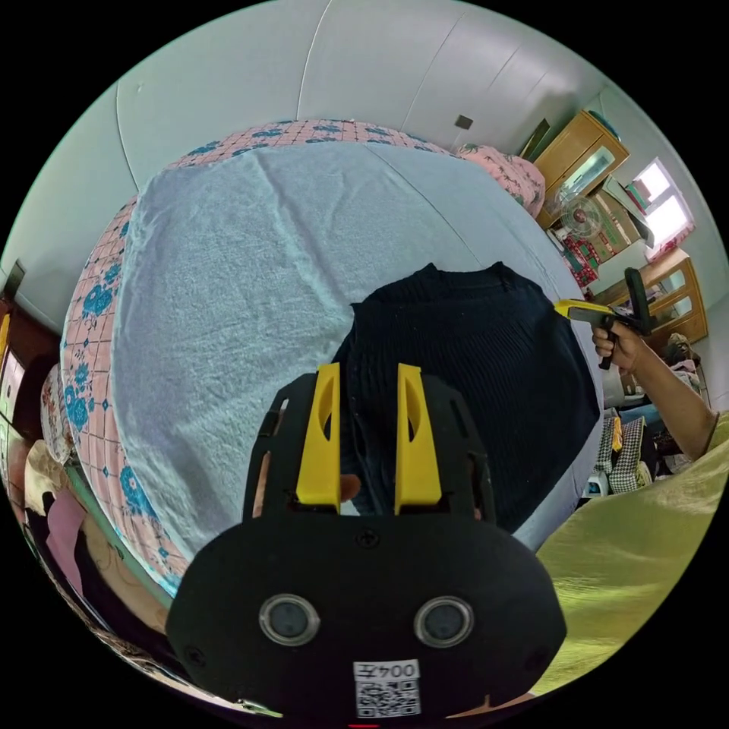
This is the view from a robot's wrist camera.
Of the spot at pixel (x=529, y=453) and the spot at pixel (x=285, y=428), which has the smaller depth? -> the spot at pixel (x=285, y=428)
Find the depth of the spot at pixel (x=189, y=261). No need to be exact. -> 20 centimetres
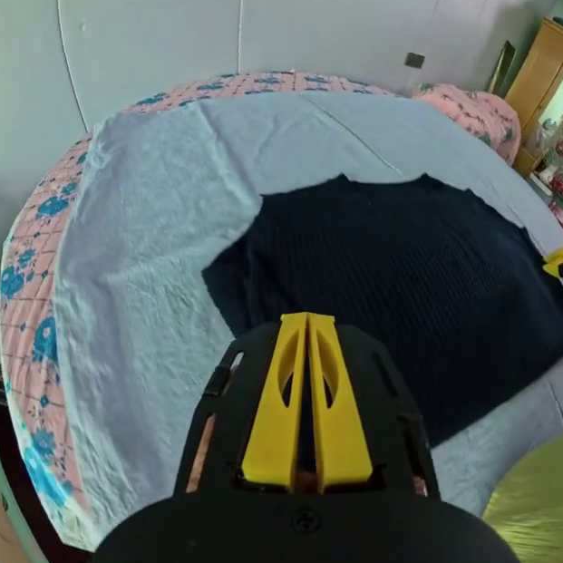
Of the spot at pixel (x=127, y=174) and the spot at pixel (x=444, y=342), which has the smaller depth? -> the spot at pixel (x=444, y=342)
Find the depth of the spot at pixel (x=134, y=345). No need to be exact. -> 24 centimetres
